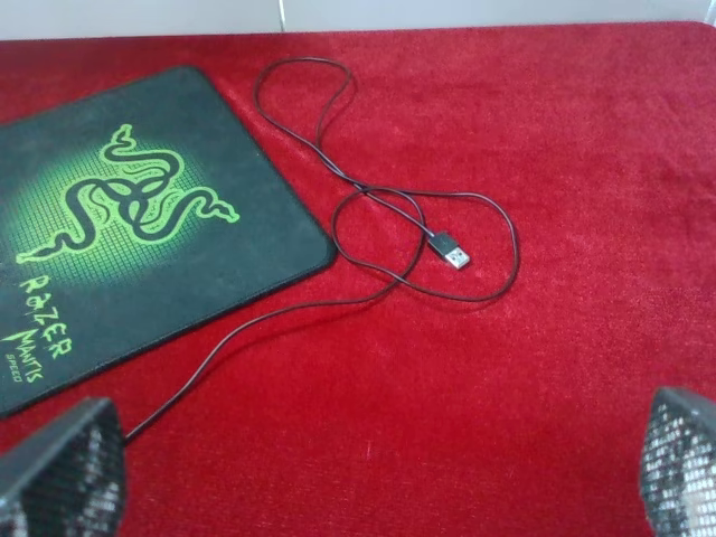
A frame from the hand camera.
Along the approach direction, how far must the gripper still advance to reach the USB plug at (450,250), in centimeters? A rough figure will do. 33 cm
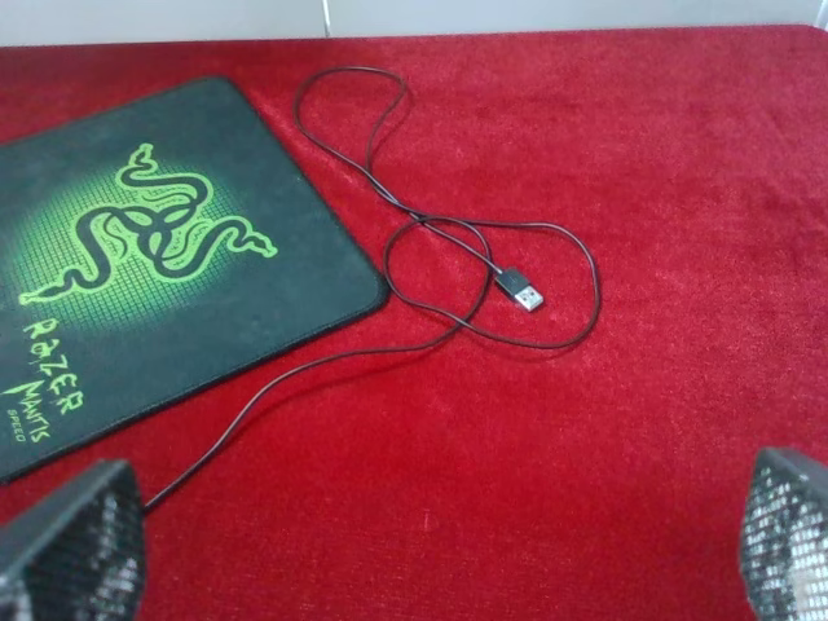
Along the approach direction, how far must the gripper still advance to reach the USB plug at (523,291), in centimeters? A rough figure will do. 33 cm
